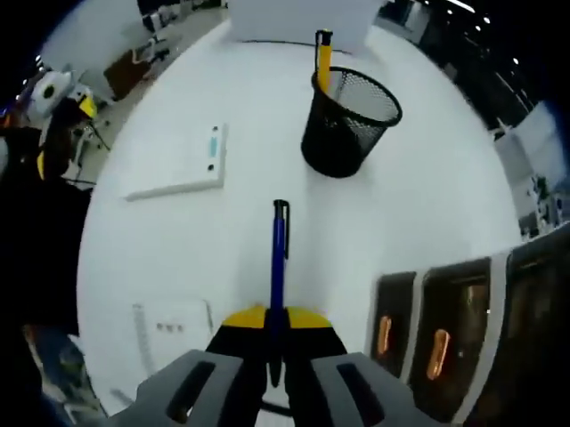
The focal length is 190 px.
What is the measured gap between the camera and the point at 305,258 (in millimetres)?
182

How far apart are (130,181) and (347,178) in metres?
0.272

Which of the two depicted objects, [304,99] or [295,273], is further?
[304,99]

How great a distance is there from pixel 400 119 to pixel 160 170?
25.5cm

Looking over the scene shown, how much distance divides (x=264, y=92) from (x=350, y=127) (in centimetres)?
18.9

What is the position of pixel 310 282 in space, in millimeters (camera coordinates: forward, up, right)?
(175, -60, 30)

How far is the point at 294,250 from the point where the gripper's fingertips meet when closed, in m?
0.062

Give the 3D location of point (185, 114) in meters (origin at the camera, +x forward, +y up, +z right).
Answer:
(0.234, 0.165, -0.146)

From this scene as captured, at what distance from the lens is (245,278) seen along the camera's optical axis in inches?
6.81

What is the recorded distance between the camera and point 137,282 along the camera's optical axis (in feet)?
0.530

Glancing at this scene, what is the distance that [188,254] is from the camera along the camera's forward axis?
0.577 feet

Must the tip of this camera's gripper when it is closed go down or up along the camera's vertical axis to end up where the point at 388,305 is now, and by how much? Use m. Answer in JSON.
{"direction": "down", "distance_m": 0.023}

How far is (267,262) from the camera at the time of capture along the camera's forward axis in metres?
0.179

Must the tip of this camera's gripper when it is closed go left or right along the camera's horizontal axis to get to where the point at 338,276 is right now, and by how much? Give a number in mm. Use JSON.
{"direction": "right", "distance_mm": 48}

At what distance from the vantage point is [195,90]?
25.4 centimetres

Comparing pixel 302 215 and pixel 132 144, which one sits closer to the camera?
pixel 302 215

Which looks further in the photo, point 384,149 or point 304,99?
point 304,99

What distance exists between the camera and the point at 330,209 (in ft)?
0.651

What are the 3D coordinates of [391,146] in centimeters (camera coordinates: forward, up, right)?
(23.5, 11.3, 17.0)

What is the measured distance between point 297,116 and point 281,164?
8.8cm

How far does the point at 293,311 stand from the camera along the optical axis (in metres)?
0.097

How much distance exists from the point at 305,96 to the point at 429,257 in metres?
0.300

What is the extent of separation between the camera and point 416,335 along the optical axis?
0.301 feet

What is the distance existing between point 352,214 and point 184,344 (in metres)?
0.223

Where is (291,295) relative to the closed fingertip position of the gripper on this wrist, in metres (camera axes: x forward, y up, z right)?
(0.043, -0.017, 0.000)
